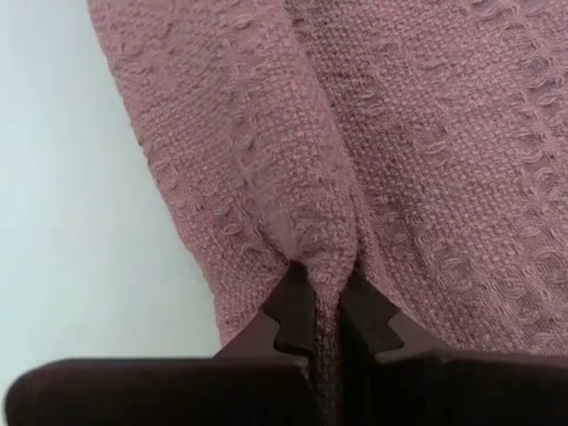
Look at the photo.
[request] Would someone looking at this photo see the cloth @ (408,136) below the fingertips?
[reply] no
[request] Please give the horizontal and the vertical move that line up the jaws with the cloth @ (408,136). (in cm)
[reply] 3.3 right and 3.6 up
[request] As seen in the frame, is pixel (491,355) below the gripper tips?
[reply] yes
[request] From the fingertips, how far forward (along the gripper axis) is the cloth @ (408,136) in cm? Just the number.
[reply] 2.8
